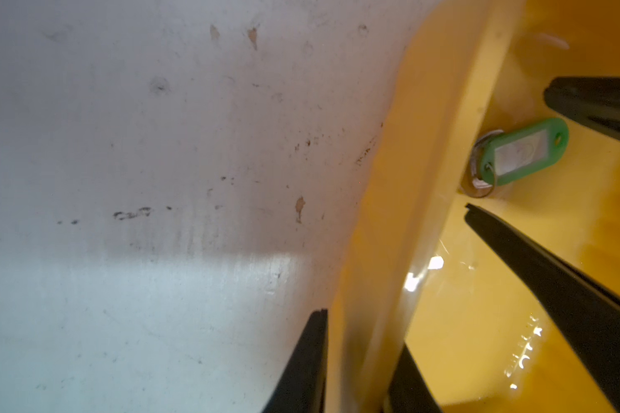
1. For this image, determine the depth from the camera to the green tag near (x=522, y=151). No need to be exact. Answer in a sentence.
The distance between the lens and the green tag near (x=522, y=151) is 12cm.
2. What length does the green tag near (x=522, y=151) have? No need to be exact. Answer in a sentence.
At full length, the green tag near (x=522, y=151) measures close to 4cm.
